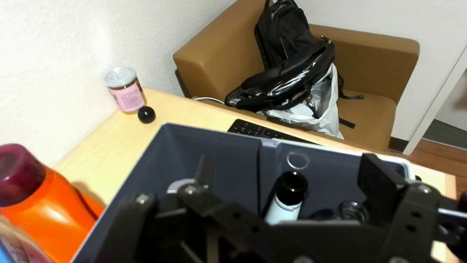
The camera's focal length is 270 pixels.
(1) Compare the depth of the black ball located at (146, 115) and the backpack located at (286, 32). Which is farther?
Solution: the backpack
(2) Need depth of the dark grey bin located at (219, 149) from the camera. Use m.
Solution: approx. 0.257 meters
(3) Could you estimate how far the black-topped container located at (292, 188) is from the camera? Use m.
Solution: approx. 0.230 meters
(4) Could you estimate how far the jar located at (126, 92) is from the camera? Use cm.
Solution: approx. 74.3 centimeters
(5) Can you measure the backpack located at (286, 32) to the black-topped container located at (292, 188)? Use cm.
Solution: approx. 89.6 centimeters
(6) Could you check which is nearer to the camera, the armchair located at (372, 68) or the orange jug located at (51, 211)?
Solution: the orange jug
